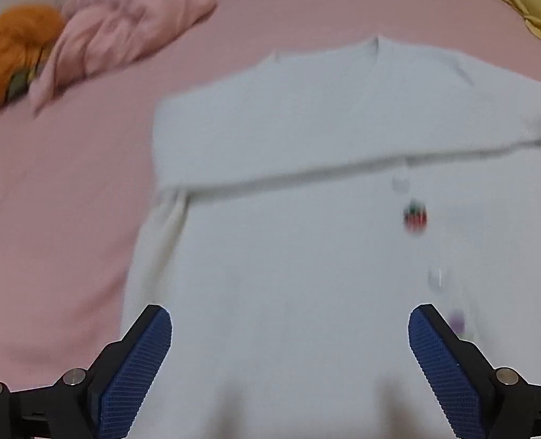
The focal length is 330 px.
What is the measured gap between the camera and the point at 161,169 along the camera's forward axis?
31.6 cm

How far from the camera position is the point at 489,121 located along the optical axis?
0.297 meters

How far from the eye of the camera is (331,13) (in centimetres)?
55.8

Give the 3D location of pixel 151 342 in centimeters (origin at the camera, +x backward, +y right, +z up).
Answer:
(-9.6, -3.9, -4.0)

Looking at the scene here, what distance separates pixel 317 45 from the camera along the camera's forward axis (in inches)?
18.39

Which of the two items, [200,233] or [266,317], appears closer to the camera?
[266,317]

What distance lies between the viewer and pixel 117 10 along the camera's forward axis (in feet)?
1.816

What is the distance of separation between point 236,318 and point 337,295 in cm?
7.4

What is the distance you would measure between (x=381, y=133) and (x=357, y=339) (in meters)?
0.208

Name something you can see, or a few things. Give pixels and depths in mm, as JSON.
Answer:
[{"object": "cardigan", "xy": [342, 231], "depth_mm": 252}]

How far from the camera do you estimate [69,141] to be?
0.419 m

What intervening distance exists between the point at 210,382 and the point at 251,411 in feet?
0.113

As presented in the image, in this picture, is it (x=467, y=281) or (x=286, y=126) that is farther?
(x=286, y=126)

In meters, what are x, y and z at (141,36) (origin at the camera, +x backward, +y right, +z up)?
(-0.532, -0.260, 0.360)

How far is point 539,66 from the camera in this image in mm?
386

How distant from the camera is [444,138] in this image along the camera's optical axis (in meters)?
0.292

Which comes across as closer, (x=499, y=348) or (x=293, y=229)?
(x=499, y=348)

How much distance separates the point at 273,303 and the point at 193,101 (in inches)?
11.27
